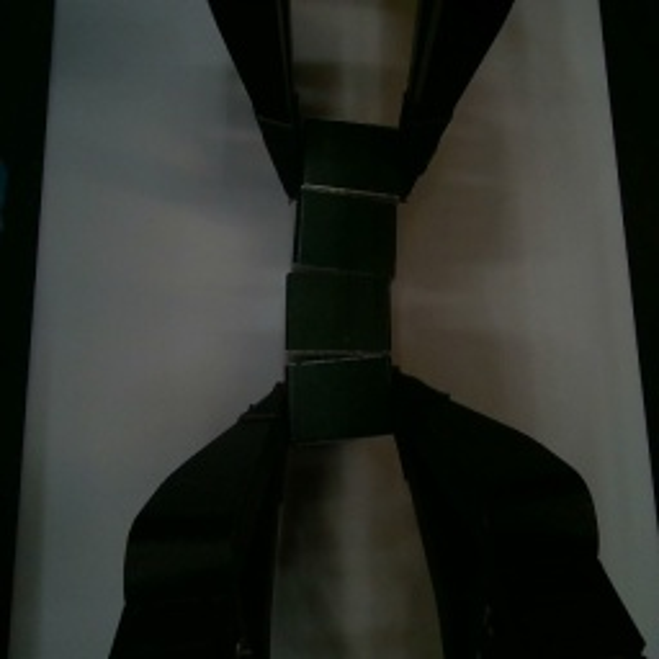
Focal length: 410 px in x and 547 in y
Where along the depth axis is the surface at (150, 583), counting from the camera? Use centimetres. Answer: 6.9
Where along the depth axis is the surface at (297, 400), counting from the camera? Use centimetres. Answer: 13.0
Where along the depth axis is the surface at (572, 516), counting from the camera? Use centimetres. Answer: 7.2
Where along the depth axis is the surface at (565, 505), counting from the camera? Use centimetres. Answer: 7.3
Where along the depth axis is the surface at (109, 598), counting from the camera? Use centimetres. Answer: 14.4
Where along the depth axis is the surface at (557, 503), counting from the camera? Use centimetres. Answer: 7.3
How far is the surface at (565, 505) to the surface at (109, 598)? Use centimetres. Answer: 15.0
